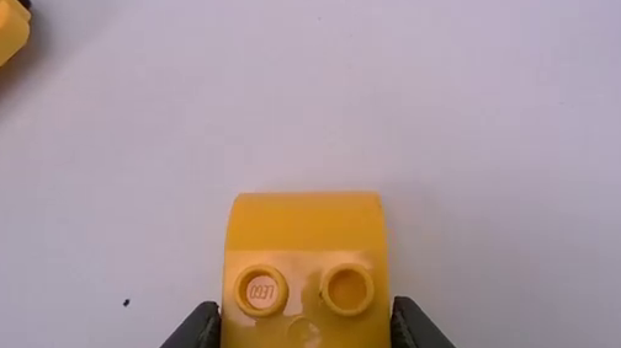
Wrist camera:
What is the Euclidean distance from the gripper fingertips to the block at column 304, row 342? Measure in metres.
0.009

